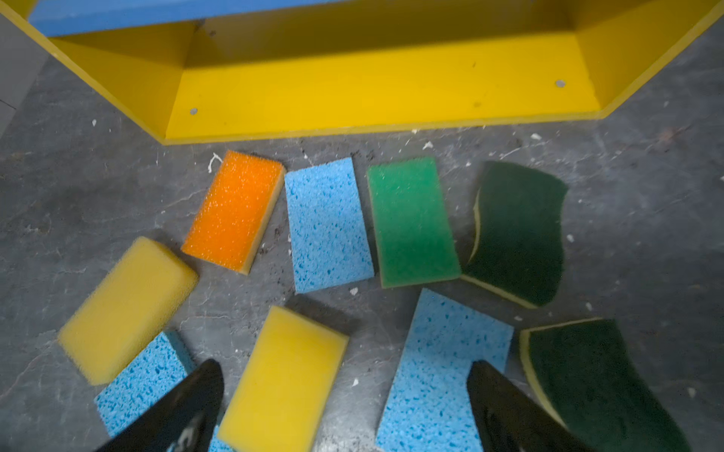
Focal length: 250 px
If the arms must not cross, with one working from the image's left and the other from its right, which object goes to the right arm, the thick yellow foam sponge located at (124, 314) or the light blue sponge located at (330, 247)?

the light blue sponge

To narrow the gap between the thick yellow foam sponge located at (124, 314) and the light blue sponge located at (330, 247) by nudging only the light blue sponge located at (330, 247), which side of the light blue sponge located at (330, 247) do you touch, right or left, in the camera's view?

right

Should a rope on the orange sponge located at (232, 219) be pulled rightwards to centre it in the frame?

yes

